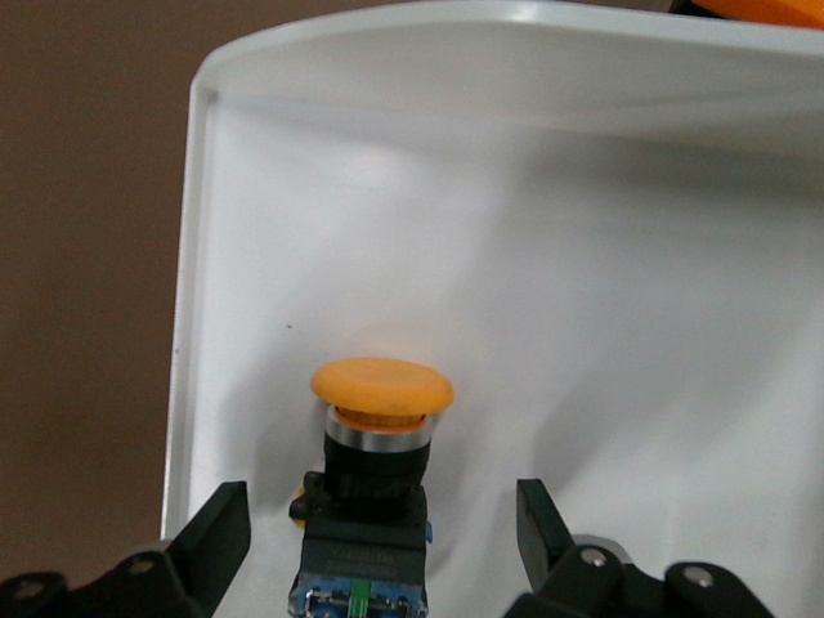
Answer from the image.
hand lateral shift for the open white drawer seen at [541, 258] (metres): 0.05 right
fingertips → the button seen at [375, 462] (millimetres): 38
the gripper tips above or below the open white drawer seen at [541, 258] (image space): below
